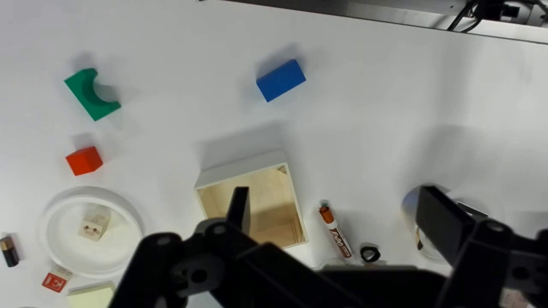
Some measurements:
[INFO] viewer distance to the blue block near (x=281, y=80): 42 cm.
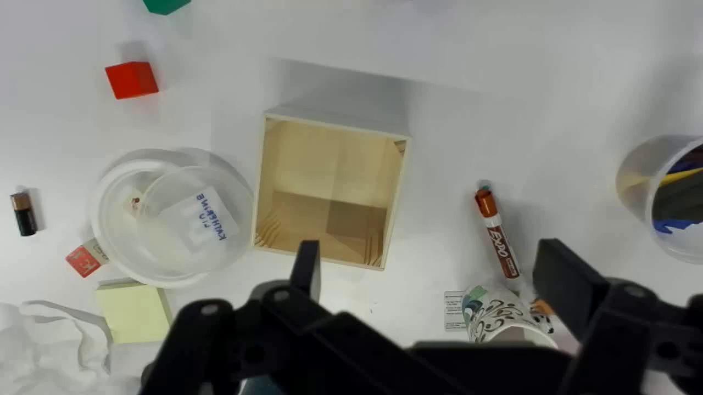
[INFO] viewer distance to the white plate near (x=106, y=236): 45 cm.
